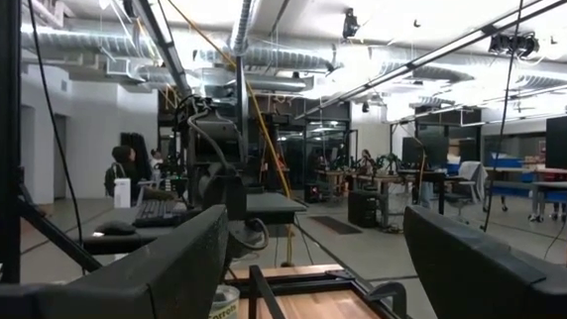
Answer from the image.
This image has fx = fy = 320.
(1) What's the camera's distance to the spot at (344, 83)?
Options: 16.14 metres | 2.98 metres | 9.19 metres | 5.24 metres
Solution: 5.24 metres
(2) What's the camera's distance to the spot at (164, 284)?
Options: 0.04 metres | 0.06 metres | 0.11 metres | 0.18 metres
Solution: 0.06 metres
(3) Is the spot at (447, 31) at a shallower depth than the spot at (493, 68)?
Options: Yes | No
Solution: Yes
(4) Checking: how far is the spot at (347, 57) from my camera right now?
Options: 1.98 metres | 3.01 metres | 4.57 metres
Solution: 4.57 metres
(5) Let me know the depth of the spot at (170, 278).
Options: 0.07 metres | 0.11 metres
Solution: 0.07 metres
(6) How far does the spot at (358, 189) lie from the point of view of this shot?
Options: 1.57 metres | 8.81 metres | 2.79 metres | 4.95 metres
Solution: 4.95 metres
(7) how far apart the spot at (344, 83) and the spot at (164, 284)
Options: 7.75 metres | 5.42 metres
Solution: 5.42 metres
